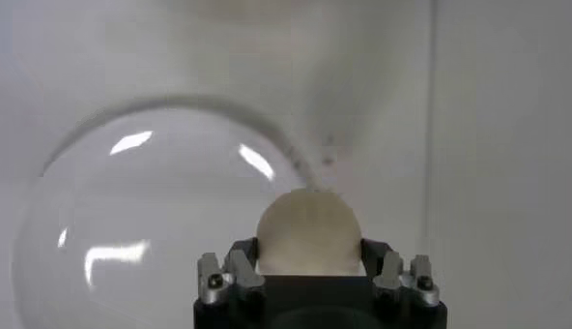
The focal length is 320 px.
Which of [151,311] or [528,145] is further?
[151,311]

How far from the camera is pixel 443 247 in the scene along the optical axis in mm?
407

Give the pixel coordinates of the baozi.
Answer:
[308,233]

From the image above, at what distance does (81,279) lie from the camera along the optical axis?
34.2 centimetres

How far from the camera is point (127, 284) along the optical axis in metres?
0.35

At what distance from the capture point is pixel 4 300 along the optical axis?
0.33 metres

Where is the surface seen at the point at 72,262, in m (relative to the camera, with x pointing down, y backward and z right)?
(0.105, -0.340, -0.228)

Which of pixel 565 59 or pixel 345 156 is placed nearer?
pixel 565 59

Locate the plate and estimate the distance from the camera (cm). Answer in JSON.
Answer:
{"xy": [127, 224], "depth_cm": 35.5}

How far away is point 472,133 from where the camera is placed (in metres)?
0.38

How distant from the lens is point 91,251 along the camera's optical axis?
34.5cm

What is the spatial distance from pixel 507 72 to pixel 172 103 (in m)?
0.38

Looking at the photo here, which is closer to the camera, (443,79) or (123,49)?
(123,49)

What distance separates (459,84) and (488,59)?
0.05 meters

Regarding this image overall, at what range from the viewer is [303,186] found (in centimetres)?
39.6

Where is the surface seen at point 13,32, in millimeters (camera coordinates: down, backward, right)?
(-139, -343, -288)

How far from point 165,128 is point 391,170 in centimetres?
29.3

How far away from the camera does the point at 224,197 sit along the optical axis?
37.8 centimetres

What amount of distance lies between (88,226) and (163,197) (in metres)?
0.08
